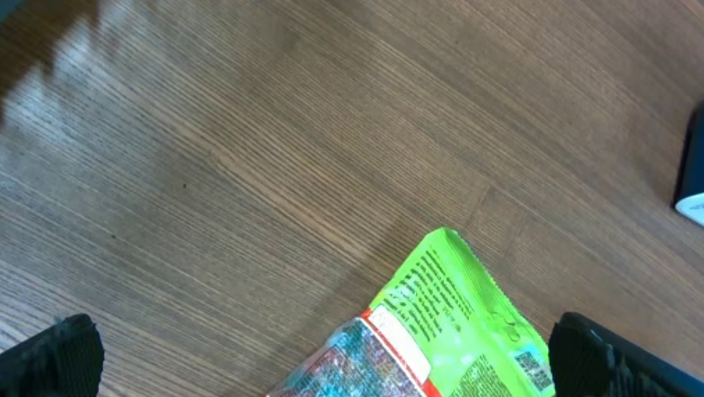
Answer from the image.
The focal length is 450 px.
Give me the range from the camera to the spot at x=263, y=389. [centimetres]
25.1
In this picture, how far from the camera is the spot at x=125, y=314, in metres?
0.231
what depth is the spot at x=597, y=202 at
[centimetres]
35.2
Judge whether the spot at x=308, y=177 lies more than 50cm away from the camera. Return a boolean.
False
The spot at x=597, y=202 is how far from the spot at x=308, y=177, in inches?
8.9
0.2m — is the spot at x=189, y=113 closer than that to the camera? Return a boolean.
False
